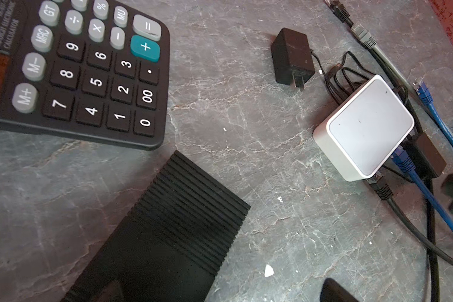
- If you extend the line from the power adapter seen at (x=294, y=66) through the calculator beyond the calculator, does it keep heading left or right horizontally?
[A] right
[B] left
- [B]
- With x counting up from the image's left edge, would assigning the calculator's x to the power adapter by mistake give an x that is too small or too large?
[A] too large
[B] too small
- [B]
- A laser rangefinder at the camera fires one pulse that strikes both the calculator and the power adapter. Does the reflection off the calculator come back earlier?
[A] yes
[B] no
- [A]
